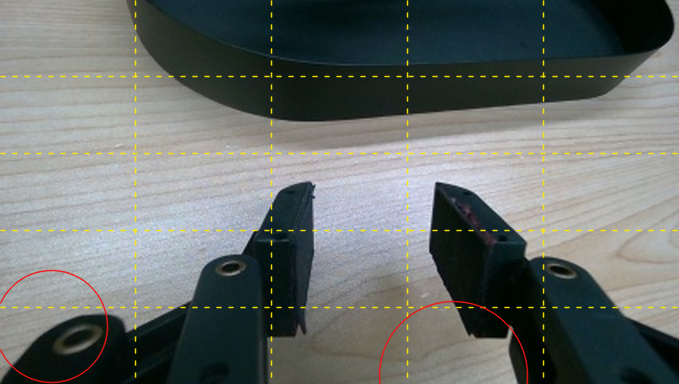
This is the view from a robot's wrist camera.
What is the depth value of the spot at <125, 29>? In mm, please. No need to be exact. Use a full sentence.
The camera is separated from the spot at <125, 29> by 150 millimeters.
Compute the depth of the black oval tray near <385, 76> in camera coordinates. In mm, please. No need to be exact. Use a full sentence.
By my estimate, the black oval tray near <385, 76> is 130 millimeters from the camera.
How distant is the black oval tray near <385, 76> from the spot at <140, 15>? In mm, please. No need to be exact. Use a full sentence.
The distance of the spot at <140, 15> from the black oval tray near <385, 76> is about 95 millimeters.
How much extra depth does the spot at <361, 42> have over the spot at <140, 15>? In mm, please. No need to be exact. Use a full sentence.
From the viewpoint, the spot at <361, 42> is farther than the spot at <140, 15> by approximately 44 millimeters.
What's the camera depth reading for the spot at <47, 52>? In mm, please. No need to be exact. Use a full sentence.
The depth of the spot at <47, 52> is 136 millimeters.
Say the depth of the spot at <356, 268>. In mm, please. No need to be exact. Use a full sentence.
The distance between the lens and the spot at <356, 268> is 116 millimeters.
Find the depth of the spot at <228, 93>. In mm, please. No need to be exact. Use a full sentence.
The spot at <228, 93> is at a depth of 133 millimeters.
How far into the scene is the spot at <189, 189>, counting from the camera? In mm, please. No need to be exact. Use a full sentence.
The depth of the spot at <189, 189> is 118 millimeters.
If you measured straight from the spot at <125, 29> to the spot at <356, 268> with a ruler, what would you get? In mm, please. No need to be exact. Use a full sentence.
The spot at <125, 29> and the spot at <356, 268> sit about 142 millimeters from each other.
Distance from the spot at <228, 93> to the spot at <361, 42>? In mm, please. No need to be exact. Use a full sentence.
The distance of the spot at <361, 42> from the spot at <228, 93> is about 77 millimeters.
